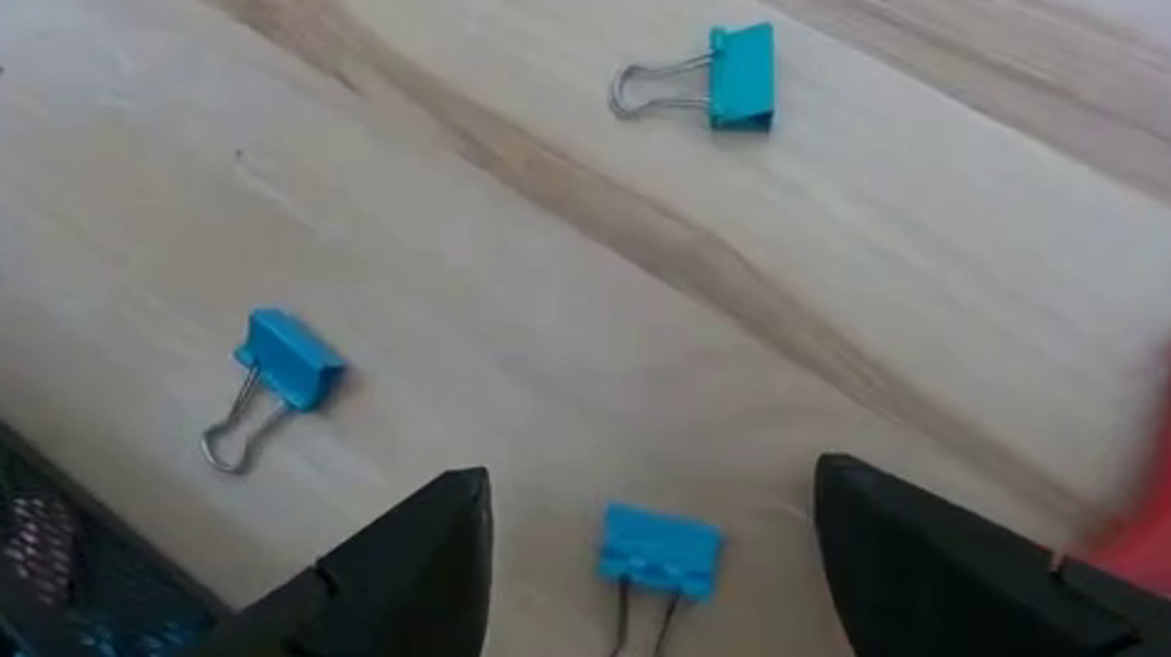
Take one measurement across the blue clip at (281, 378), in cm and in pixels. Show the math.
Physical size ≈ 2.6 cm
Endpoints: (241, 474), (304, 327)
Size in the image = sqrt((304 - 241)^2 + (474 - 327)^2) = 160 px
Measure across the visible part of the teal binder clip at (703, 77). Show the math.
Physical size ≈ 2.6 cm
Endpoints: (617, 77), (775, 77)
Size in the image = 775 - 617 = 158 px
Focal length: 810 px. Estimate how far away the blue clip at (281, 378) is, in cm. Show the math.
Depth = focal length * physical size / size in the image = 810 * 2.6 / 160 = 13.2 cm
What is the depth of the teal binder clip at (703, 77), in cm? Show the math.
Depth = focal length * physical size / size in the image = 810 * 2.6 / 158 = 13.3 cm
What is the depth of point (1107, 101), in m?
0.12
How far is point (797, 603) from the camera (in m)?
0.12
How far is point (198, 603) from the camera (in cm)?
12.5
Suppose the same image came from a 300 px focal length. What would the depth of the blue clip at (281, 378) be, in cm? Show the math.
Depth = focal length * physical size / size in the image = 300 * 2.6 / 160 = 4.9 cm
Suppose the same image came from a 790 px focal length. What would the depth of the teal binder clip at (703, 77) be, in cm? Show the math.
Depth = focal length * physical size / size in the image = 790 * 2.6 / 158 = 13.0 cm
